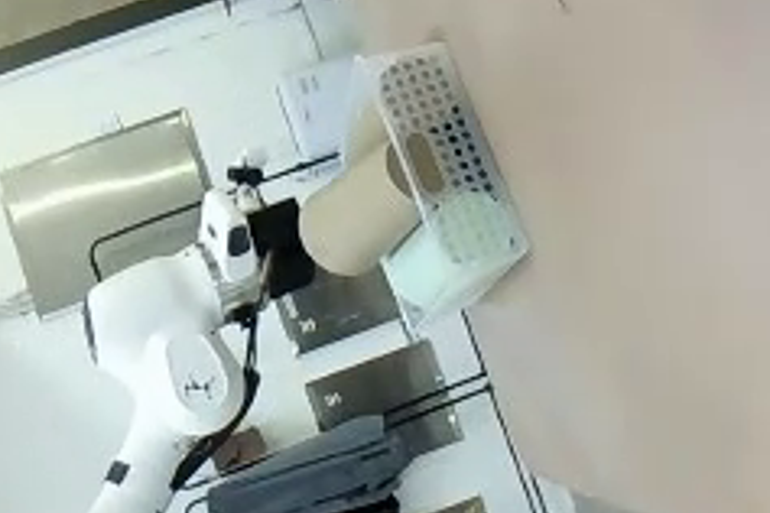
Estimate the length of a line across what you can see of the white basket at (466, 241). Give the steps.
True size ≈ 21.0 cm
Opposite edges: (377, 59), (474, 300)
Size in the image = √((474 − 377)² + (300 − 59)²) = 260 px
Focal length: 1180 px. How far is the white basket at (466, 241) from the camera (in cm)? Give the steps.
Distance = focal length × true size ÷ size in the image = 1180 × 21.0 ÷ 260 = 95.3 cm
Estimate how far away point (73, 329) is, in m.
4.235
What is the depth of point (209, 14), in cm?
431.3
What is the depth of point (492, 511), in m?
4.345
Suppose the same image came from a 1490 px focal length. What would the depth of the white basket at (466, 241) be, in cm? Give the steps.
Distance = focal length × true size ÷ size in the image = 1490 × 21.0 ÷ 260 = 120.3 cm
